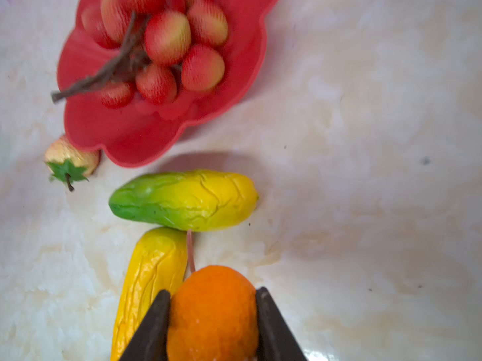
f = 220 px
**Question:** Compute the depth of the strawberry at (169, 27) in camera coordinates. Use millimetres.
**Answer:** Looks like 170 mm.

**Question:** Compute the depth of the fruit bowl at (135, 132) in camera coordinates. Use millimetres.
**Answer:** Looks like 231 mm.

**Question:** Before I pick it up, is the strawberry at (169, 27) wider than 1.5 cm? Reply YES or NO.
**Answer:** YES

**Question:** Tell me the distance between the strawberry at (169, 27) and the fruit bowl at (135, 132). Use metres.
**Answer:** They're about 0.099 m apart.

